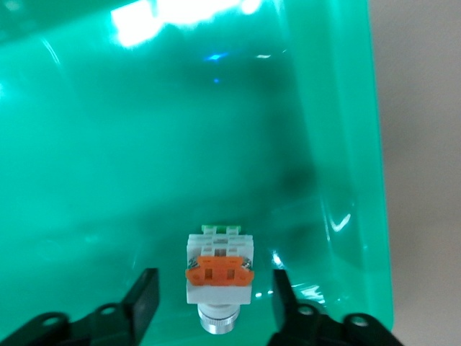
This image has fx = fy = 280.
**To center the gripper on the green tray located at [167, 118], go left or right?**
For the green tray located at [167, 118], it's left.

